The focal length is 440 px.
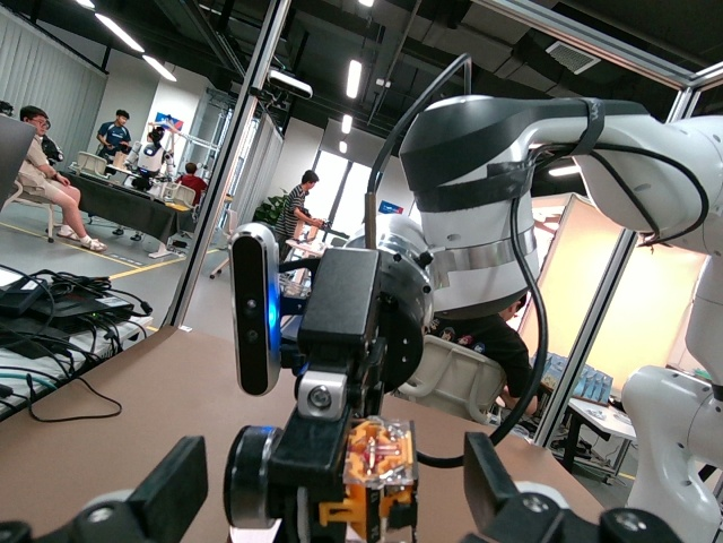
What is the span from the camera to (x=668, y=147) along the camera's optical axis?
0.401 m

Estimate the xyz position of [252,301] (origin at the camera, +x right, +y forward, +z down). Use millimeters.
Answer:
(-61, 237, 13)

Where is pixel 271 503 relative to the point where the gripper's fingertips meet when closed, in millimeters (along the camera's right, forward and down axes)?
(-24, -5, 21)

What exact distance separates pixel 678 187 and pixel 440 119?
0.241 metres

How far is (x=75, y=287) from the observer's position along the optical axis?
3.666 feet

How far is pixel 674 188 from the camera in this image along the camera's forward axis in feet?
1.335

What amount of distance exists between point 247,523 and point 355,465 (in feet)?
0.144

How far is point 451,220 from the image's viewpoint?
14.75 inches

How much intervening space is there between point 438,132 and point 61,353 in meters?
0.919

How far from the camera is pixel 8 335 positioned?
83.5 centimetres

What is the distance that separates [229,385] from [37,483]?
503 mm

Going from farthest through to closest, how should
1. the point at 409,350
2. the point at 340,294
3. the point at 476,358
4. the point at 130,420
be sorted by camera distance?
the point at 476,358
the point at 130,420
the point at 409,350
the point at 340,294

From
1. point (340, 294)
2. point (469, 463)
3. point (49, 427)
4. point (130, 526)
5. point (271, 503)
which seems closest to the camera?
point (130, 526)

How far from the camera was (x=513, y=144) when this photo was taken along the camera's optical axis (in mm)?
354

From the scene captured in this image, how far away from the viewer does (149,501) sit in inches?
4.47

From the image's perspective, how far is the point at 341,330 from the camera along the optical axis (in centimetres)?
20.0

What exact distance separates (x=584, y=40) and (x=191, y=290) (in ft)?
4.543

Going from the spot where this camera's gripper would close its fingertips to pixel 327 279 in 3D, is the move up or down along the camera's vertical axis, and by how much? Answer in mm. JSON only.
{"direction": "up", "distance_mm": 60}

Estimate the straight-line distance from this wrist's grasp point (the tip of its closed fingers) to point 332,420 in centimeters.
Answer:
1.1

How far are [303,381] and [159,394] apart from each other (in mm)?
833

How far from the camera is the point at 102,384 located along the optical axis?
2.786 feet

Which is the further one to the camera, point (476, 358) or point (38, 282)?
point (476, 358)

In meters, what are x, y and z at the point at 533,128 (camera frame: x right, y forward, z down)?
(0.140, 0.362, -0.123)

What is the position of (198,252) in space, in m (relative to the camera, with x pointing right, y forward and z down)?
(-0.488, 1.277, -0.069)

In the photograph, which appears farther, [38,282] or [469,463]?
[38,282]

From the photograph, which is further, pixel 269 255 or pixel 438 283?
pixel 438 283

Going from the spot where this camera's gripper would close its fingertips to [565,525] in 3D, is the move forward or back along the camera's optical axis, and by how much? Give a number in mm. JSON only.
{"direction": "back", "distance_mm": 66}
